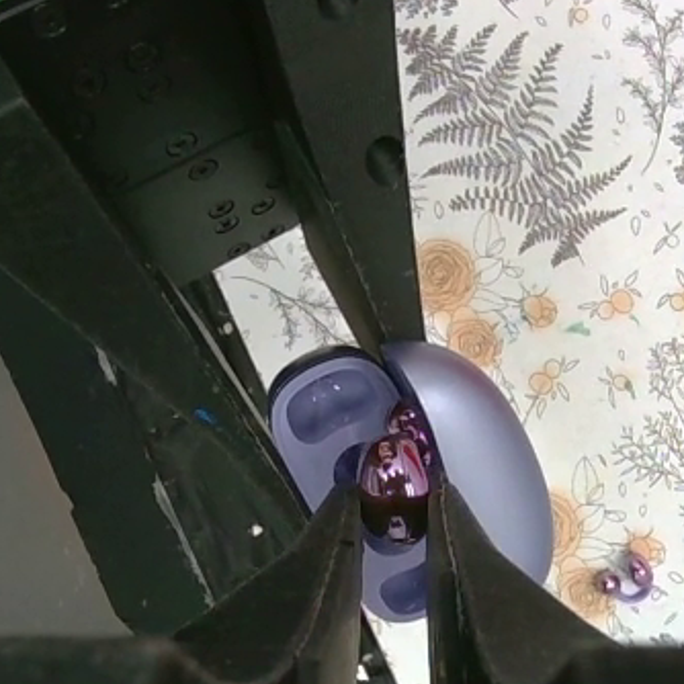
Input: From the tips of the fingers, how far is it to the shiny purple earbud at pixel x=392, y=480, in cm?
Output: ~1.6cm
